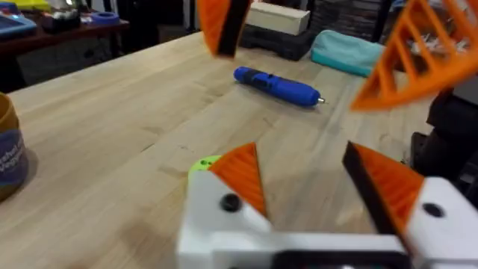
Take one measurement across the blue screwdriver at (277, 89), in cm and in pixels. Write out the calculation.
Physical size ≈ 4.3 cm
Endpoints: (275, 97), (281, 78)
Size in the image = √((281 - 275)² + (97 - 78)²) = 20 px
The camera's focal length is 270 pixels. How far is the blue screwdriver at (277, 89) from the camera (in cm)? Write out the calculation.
Distance from the camera = focal length × physical size / size in the image = 270 × 4.3 / 20 = 58.0 cm
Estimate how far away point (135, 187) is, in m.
0.36
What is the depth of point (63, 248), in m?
0.28
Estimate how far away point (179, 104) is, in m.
0.54
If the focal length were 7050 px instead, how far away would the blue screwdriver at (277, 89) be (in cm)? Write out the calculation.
Distance from the camera = focal length × physical size / size in the image = 7050 × 4.3 / 20 = 1515.8 cm
